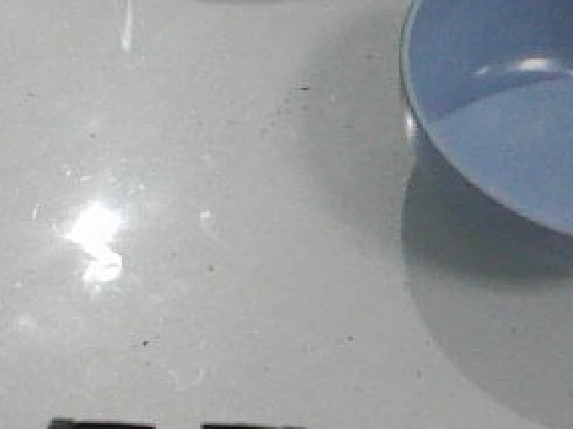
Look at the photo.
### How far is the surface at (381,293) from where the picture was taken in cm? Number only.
35.9

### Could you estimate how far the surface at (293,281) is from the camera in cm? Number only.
35.7

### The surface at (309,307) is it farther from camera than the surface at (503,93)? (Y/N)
N.

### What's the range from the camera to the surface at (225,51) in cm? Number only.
41.1

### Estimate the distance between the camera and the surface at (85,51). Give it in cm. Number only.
40.5

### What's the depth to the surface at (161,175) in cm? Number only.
37.6

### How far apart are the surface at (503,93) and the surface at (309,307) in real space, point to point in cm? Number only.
12.5

